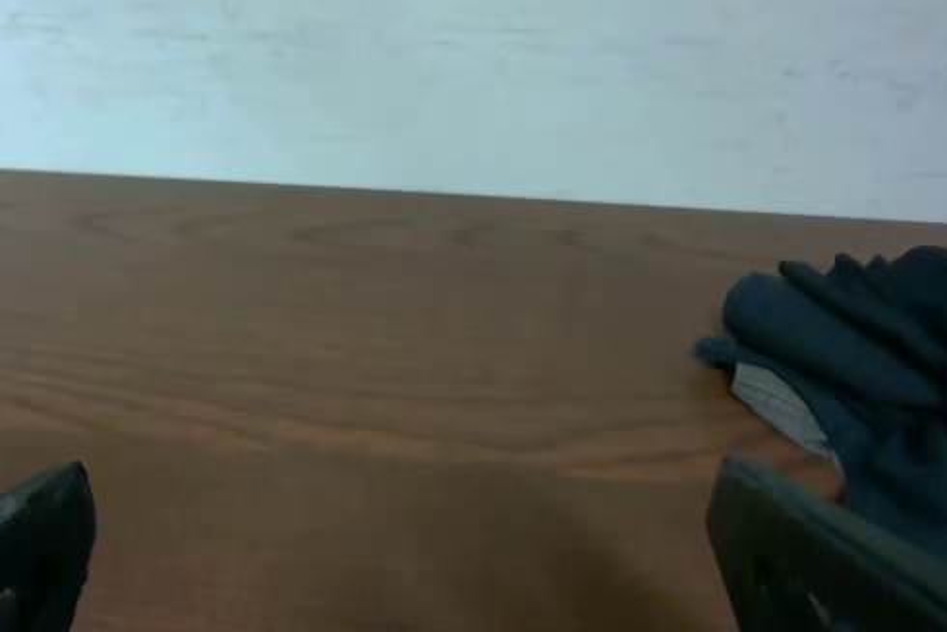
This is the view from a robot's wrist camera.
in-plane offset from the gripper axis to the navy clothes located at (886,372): 0.248 m right, 0.102 m down
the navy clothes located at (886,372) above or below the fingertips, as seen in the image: above
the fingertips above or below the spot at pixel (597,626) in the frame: above
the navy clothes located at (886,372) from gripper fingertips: 0.333 m
